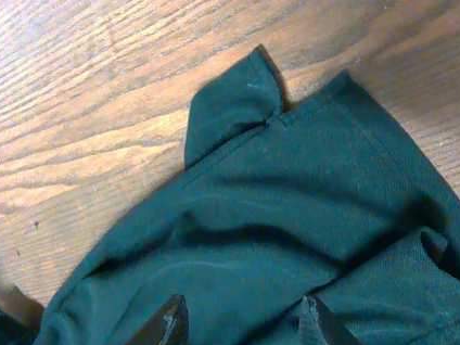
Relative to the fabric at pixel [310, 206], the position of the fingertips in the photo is lower.
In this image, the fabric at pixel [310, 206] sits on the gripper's right.
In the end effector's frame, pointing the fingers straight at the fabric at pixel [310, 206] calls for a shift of 2 in to the right and 1 in down.
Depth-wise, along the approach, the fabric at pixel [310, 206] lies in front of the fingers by 5 in.
